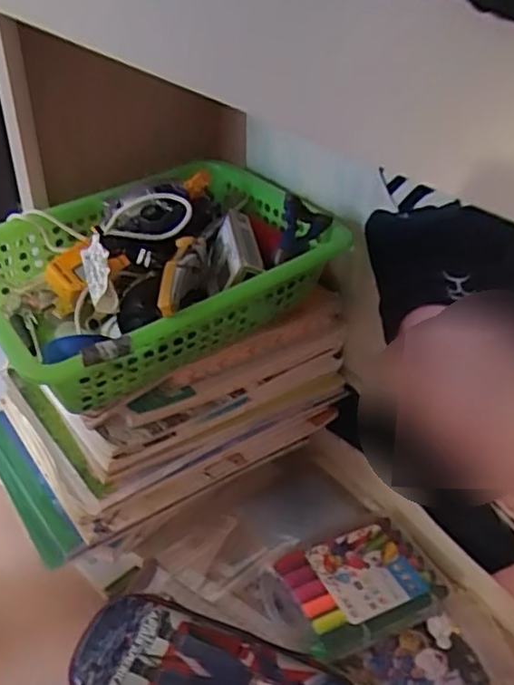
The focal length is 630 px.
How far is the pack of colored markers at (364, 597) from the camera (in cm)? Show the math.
Endpoints: (301, 613), (424, 557)
Actual size ≈ 12.3 cm
Apparent size = √((424 − 301)² + (613 − 557)²) = 135 px
Distance from the camera = focal length × actual size / apparent size = 630 × 12.3 / 135 = 57.4 cm
